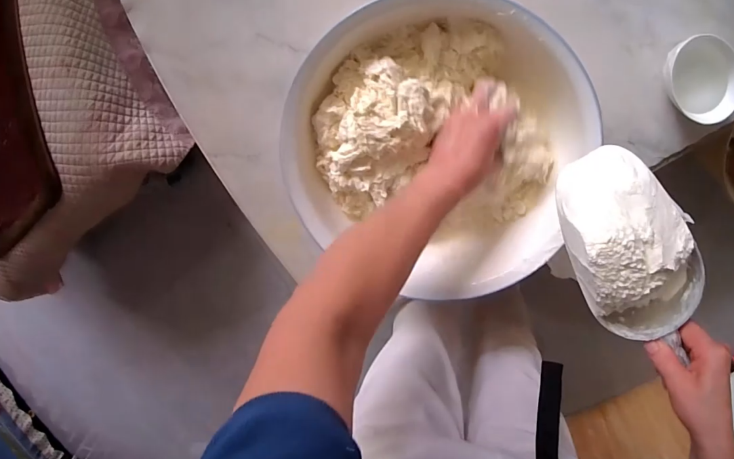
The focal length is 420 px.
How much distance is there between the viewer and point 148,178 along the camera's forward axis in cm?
98.2

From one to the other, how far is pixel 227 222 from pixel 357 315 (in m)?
0.859

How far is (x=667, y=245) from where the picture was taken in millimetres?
262

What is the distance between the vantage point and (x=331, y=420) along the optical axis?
0.236 metres

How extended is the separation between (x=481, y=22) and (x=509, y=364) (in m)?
0.539

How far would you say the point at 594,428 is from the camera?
1.238 meters

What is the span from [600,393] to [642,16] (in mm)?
1293

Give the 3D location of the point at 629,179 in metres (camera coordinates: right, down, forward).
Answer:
(0.200, -0.039, 0.274)

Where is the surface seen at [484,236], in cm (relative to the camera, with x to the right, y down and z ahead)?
(16.0, 0.9, 55.5)

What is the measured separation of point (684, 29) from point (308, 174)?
0.571 metres

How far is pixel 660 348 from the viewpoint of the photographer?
0.295m

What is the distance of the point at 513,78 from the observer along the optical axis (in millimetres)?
480

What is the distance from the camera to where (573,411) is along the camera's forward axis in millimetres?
1398

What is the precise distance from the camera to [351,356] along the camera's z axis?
0.322 m

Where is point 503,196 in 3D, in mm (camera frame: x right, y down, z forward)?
(182, -44, 538)

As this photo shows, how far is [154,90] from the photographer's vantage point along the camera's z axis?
3.039 ft

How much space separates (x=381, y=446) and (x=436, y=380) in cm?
13.5
